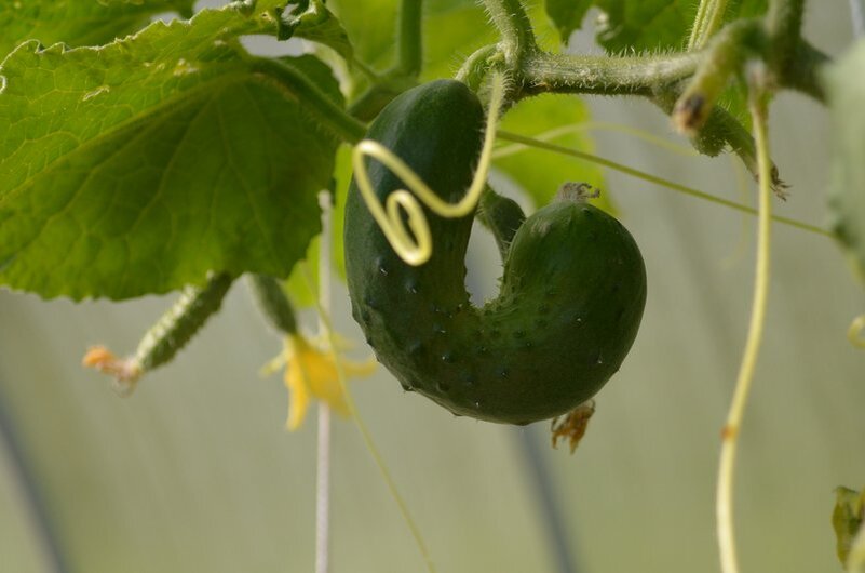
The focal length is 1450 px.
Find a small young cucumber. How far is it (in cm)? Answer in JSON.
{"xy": [532, 304], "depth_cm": 36.1}
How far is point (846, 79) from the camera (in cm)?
25.4
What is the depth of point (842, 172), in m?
0.252
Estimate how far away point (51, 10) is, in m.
0.504
